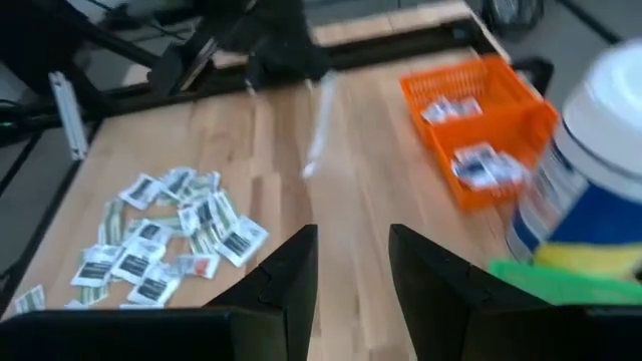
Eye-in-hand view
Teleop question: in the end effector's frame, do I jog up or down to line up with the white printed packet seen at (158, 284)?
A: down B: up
A: down
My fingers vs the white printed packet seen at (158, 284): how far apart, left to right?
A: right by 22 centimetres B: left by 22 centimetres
B: left by 22 centimetres
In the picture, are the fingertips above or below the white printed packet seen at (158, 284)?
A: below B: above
B: above
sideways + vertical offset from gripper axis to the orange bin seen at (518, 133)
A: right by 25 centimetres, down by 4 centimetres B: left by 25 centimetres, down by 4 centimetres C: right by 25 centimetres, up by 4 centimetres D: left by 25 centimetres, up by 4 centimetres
A: right by 25 centimetres, down by 4 centimetres
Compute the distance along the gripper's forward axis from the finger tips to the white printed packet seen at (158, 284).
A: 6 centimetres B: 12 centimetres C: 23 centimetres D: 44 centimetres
C: 23 centimetres
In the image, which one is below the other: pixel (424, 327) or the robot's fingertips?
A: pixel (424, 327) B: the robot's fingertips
A: pixel (424, 327)
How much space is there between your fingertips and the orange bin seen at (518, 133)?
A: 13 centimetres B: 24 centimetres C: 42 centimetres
C: 42 centimetres
